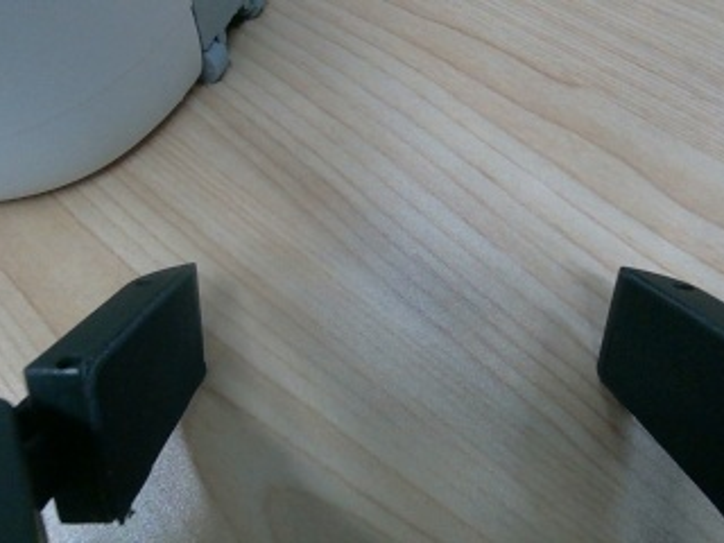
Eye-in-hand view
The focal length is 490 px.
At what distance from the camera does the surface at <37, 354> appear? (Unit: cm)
About 10.3 centimeters
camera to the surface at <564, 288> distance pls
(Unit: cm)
About 11.1 centimeters
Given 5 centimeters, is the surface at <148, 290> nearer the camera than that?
No
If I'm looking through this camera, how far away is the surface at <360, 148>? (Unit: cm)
About 12.9 centimeters
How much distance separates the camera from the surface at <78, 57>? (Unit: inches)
About 3.9 inches
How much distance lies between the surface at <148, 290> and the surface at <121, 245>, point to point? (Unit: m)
About 0.047 meters
